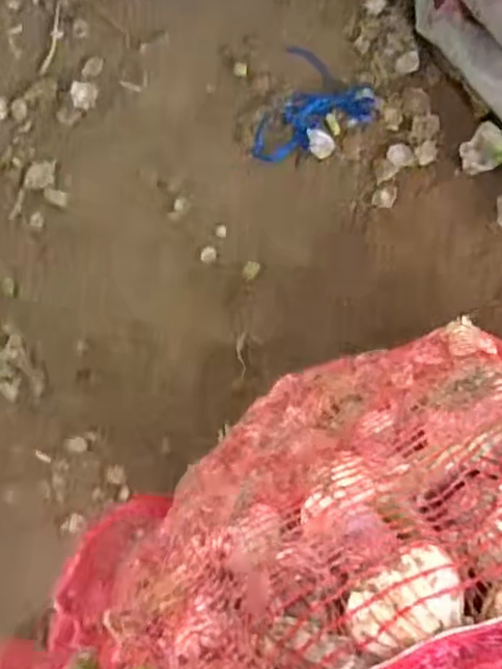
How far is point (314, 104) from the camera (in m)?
0.87
